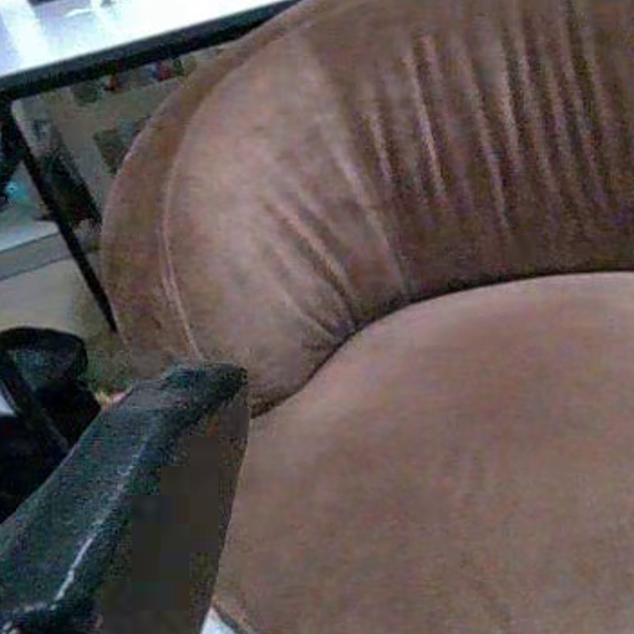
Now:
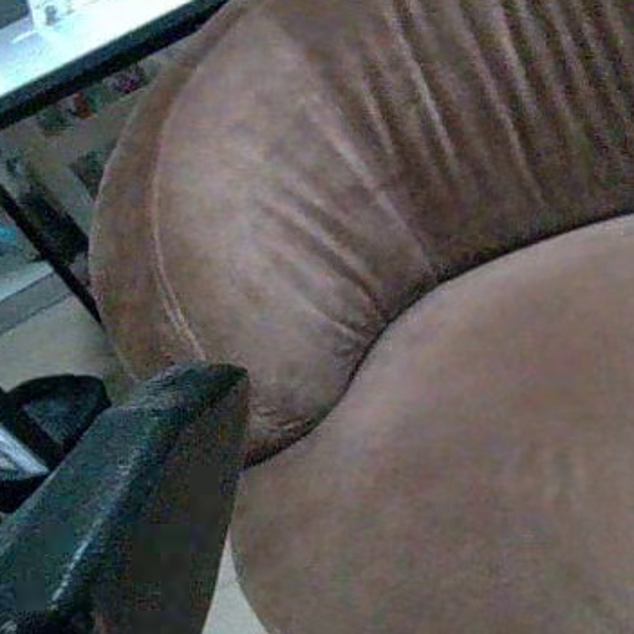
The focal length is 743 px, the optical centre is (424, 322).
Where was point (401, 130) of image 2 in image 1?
[400, 161]
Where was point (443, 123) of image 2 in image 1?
[438, 162]
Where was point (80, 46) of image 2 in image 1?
[129, 32]
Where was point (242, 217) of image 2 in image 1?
[245, 208]
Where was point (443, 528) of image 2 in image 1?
[365, 507]
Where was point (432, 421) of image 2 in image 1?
[376, 418]
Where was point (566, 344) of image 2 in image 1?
[506, 371]
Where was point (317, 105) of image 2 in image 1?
[330, 125]
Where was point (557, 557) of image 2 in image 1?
[457, 545]
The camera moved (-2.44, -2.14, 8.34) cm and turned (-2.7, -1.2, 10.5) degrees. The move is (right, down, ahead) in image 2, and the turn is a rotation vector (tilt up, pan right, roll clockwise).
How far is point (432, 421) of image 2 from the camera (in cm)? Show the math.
In image 1: (376, 418)
Lens distortion: small
Corrected for the turn = (376, 418) rotated by (2.7, 1.2, -10.5) degrees = (407, 388)
Shift in y = 388 - 421 = -33 px
Pixels from centre = 388 - 322 = 66 px
Depth = (focal length · move down - pixels from centre · move ahead) / shift = (743 · (-2.14) - 66 · 8.34) / (-33) = (-1590.02 - 550.44) / (-33) = -2140.46 / (-33) = 64.9 cm
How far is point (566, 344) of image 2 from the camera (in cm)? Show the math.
In image 1: (506, 371)
Lens distortion: small
Corrected for the turn = (506, 371) rotated by (2.7, 1.2, -10.5) degrees = (526, 319)
Shift in x = 526 - 566 = -40 px
Pixels from centre = 526 - 424 = 102 px
Depth = (focal length · move right - pixels from centre · move ahead) / shift = (743 · (-2.44) - 102 · 8.34) / (-40) = (-1812.92 - 850.68) / (-40) = -2663.6 / (-40) = 66.6 cm
